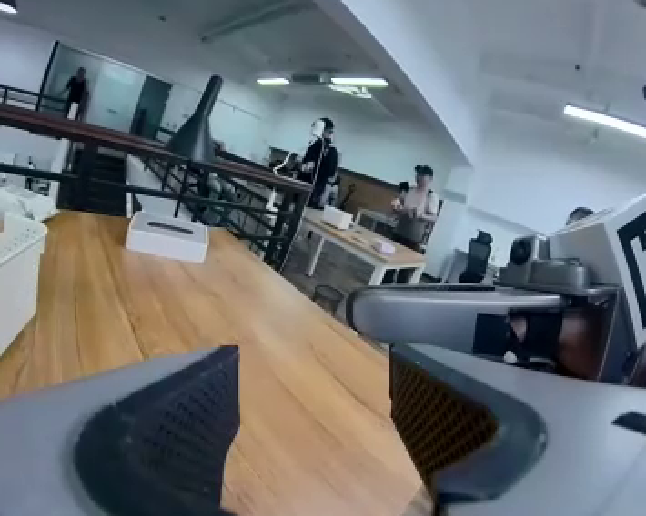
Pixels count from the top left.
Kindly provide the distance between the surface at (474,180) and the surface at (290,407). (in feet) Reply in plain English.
The distance separating the surface at (474,180) and the surface at (290,407) is roughly 15.7 feet.
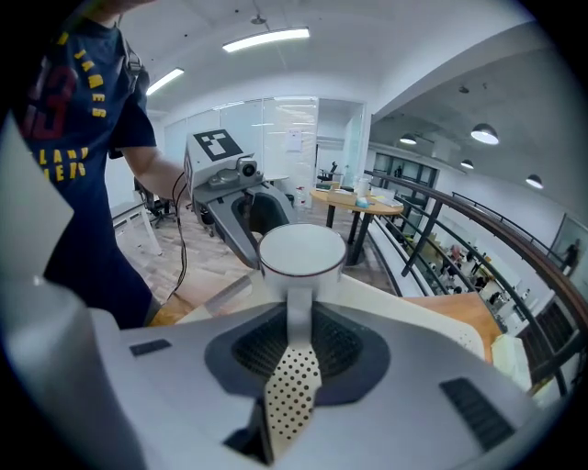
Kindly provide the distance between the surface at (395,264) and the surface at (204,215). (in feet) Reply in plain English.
The distance separating the surface at (395,264) and the surface at (204,215) is roughly 5.8 feet.
